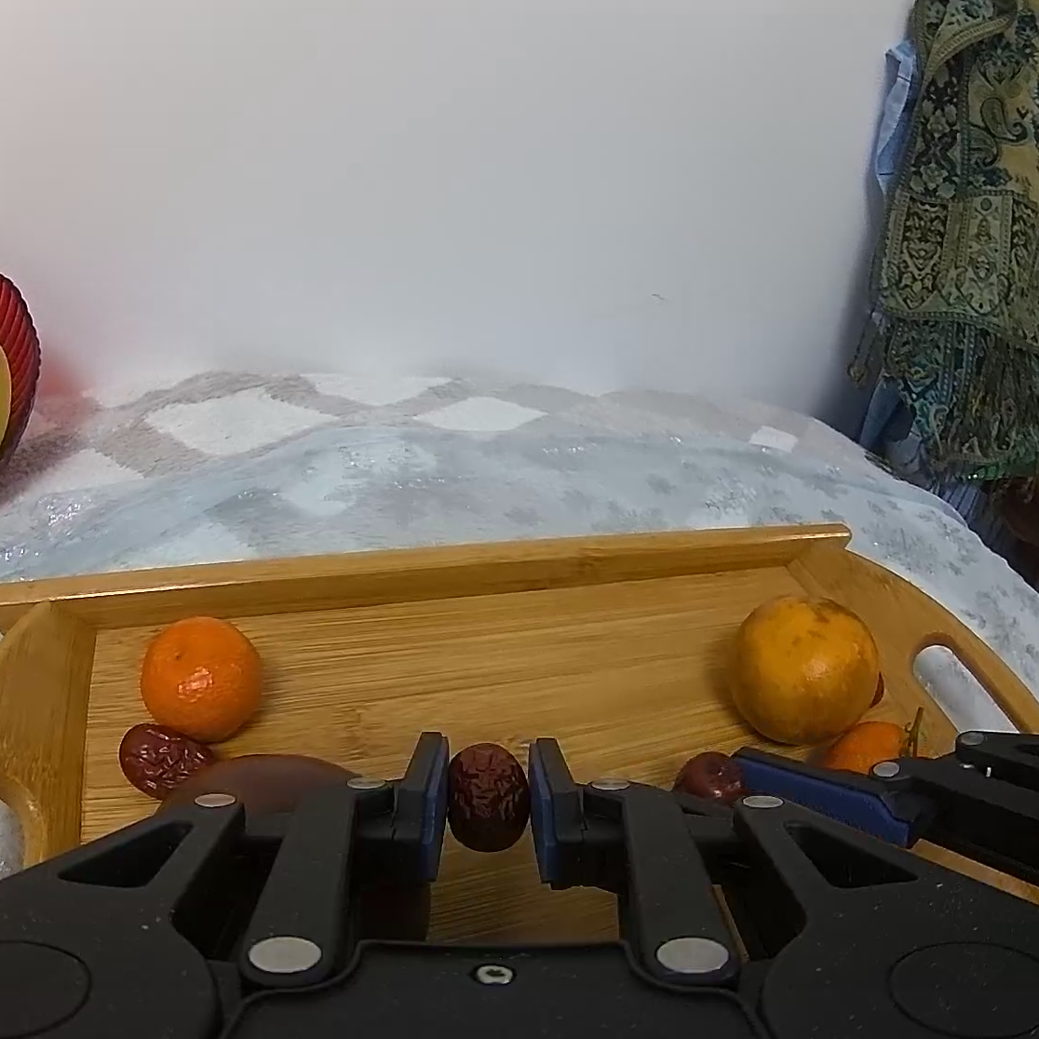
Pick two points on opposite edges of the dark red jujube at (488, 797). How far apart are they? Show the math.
Real size ≈ 2.2 cm
Endpoints: (487, 742), (490, 853)
Size in pixels = √((490 - 487)² + (853 - 742)²) = 111 px
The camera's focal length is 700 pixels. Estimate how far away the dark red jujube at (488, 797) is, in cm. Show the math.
Depth = focal length · real size / size in pixels = 700 · 2.2 / 111 = 13.9 cm
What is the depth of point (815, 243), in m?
0.551
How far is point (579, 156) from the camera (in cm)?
44.6
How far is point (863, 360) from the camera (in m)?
0.580
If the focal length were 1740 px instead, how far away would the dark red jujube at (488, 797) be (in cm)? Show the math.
Depth = focal length · real size / size in pixels = 1740 · 2.2 / 111 = 34.5 cm
